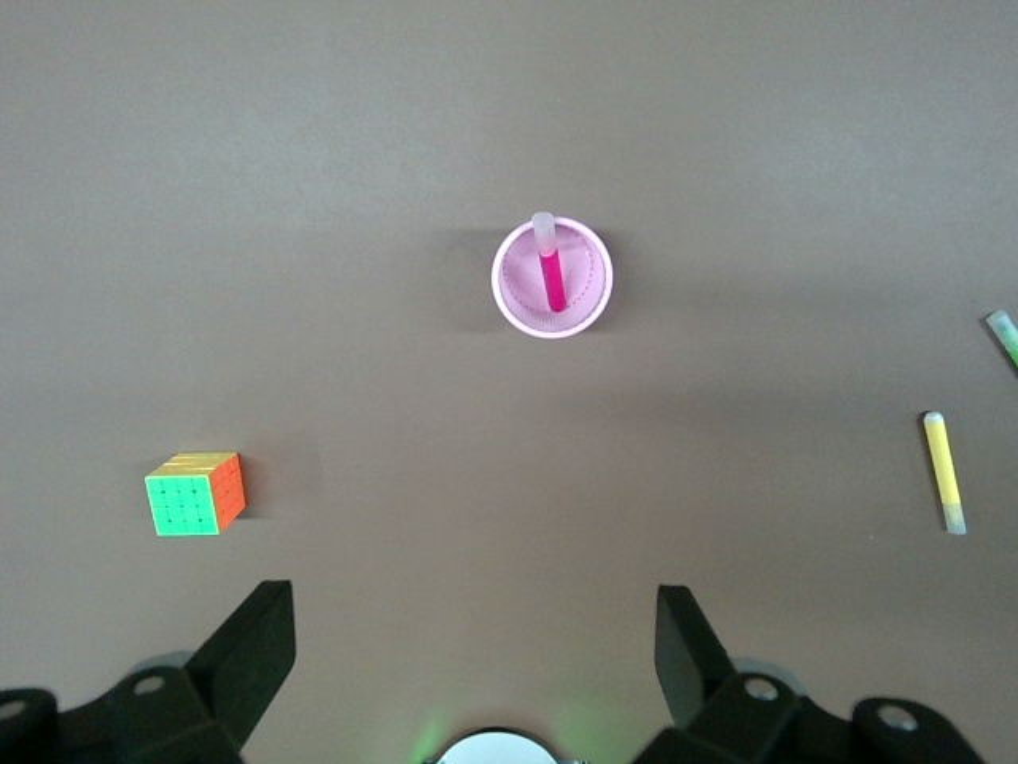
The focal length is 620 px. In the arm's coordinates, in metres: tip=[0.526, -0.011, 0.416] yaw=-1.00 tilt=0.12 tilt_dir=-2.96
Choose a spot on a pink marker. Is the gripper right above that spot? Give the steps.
Pink marker: at (546, 237)
Going straight down, the gripper lands at: (522, 368)
Offset right in the picture ≈ 0.022 m
Offset up in the picture ≈ 0.112 m
Picture right, in the arm's axes = (cos(yaw), sin(yaw)) = (cos(-1.00), sin(-1.00)) = (0.540, -0.841)
Picture up, in the arm's axes = (-sin(yaw), cos(yaw)) = (0.841, 0.540)
Move = offset right × picture right + offset up × picture up = 0.022 × (0.540, -0.841) + 0.112 × (0.841, 0.540) = (0.106, 0.042) m
Target = tip + move = (0.526, -0.011) + (0.106, 0.042) = (0.632, 0.031) m
Distance to move = √(0.106² + 0.042²) = 0.114 m
Lined up (within 0.02 m)? 0.114 ≥ 0.02, so no
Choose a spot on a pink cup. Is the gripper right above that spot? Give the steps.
Pink cup: at (517, 282)
Going straight down, the gripper lands at: (522, 368)
Offset right in the picture ≈ -0.003 m
Offset up in the picture ≈ 0.078 m
Picture right, in the arm's axes = (cos(yaw), sin(yaw)) = (cos(-1.00), sin(-1.00)) = (0.540, -0.841)
Picture up, in the arm's axes = (-sin(yaw), cos(yaw)) = (0.841, 0.540)
Move = offset right × picture right + offset up × picture up = -0.003 × (0.540, -0.841) + 0.078 × (0.841, 0.540) = (0.064, 0.045) m
Target = tip + move = (0.526, -0.011) + (0.064, 0.045) = (0.590, 0.034) m
Distance to move = √(0.064² + 0.045²) = 0.078 m
Lined up (within 0.02 m)? 0.078 ≥ 0.02, so no
